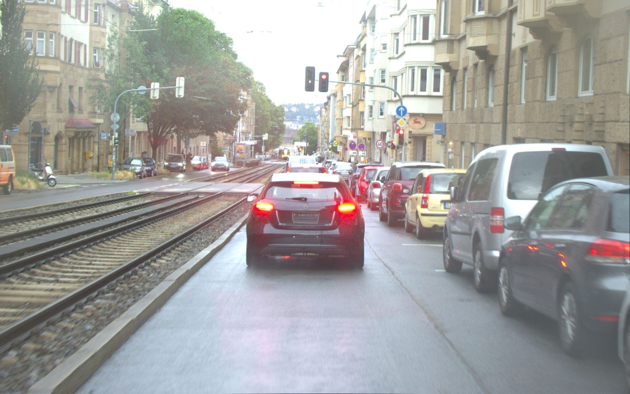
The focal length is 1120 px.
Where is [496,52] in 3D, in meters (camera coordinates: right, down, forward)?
(6.90, -5.25, 42.30)

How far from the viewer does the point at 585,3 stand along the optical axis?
86.9ft

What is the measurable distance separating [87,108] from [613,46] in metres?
59.1

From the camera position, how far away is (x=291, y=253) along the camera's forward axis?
52.5 feet

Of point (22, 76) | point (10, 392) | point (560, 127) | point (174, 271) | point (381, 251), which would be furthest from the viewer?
point (22, 76)

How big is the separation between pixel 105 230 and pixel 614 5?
12.5m

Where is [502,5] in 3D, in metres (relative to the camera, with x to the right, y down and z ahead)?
(6.71, -6.59, 39.68)

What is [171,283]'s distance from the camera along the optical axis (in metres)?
13.9

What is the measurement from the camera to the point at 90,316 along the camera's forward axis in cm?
1169

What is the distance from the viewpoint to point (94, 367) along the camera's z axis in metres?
8.04

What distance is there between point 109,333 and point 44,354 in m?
0.97

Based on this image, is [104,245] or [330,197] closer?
[330,197]

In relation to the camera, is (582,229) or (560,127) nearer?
(582,229)

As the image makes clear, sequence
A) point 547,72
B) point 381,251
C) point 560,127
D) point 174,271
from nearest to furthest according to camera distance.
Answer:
point 174,271 < point 381,251 < point 560,127 < point 547,72

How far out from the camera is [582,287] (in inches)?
367

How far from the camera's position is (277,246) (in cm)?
1592

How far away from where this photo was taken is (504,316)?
11.7 metres

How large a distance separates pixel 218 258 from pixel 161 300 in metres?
5.91

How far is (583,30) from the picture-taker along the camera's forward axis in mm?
28663

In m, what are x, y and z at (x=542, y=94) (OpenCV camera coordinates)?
(6.86, -2.91, 33.58)

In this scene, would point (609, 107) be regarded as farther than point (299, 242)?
Yes

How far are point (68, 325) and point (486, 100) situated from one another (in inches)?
1444

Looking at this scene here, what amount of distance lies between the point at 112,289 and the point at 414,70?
66314mm
